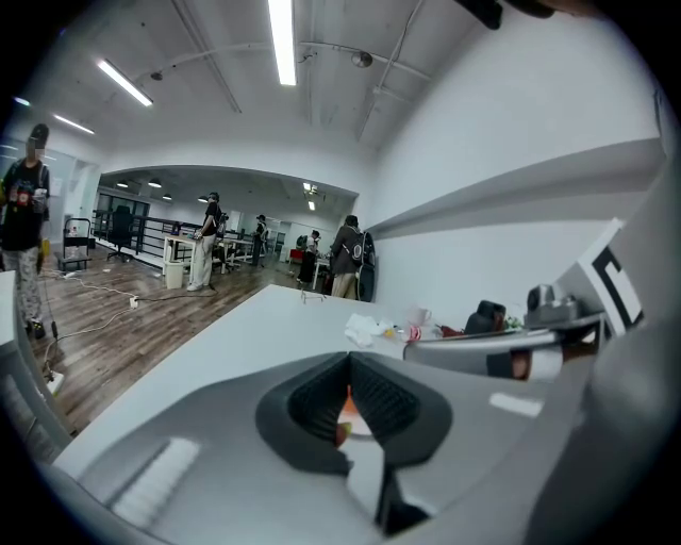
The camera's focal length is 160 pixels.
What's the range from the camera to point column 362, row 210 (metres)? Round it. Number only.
2.5

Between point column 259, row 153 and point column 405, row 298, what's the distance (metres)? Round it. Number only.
3.0

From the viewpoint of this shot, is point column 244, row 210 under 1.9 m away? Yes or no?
No.

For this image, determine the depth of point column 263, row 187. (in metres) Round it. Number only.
3.8

